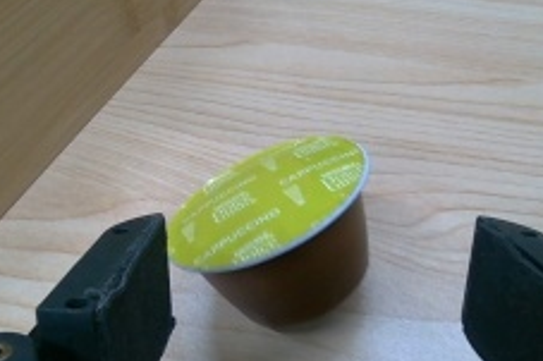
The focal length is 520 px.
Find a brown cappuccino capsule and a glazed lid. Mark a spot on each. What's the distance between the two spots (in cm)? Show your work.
Brown cappuccino capsule: at (269, 228), depth ≈ 11.0 cm
Glazed lid: at (283, 194), depth ≈ 11.7 cm
Offset in the image plane ≈ 0.8 cm
Depth offset = 11.7 − 11.0 = 0.7 cm
Straight-line distance = √(offset in the image plane² + depth offset²) = √(0.8² + 0.7²) = 1.1 cm
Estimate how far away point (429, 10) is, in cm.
22.8
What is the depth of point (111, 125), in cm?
20.4
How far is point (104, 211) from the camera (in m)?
0.177
